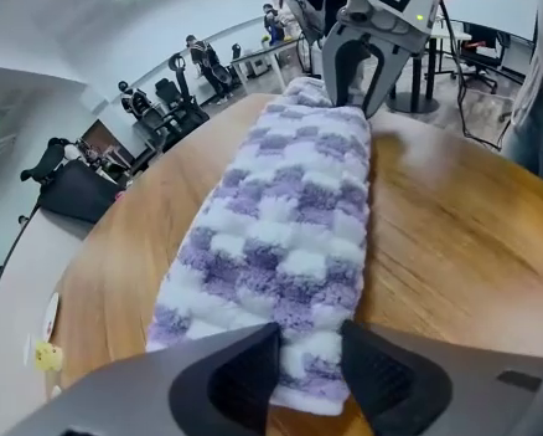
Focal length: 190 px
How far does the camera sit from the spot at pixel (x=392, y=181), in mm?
157 millimeters

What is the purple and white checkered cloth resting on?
The cloth is lying on the round table.

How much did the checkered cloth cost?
I can't tell its price from the photo.

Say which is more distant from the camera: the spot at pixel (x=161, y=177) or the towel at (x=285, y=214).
The spot at pixel (x=161, y=177)

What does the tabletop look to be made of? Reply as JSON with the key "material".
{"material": "wood"}

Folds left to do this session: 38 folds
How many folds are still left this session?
38 folds

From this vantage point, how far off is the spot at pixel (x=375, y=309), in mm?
104 millimeters

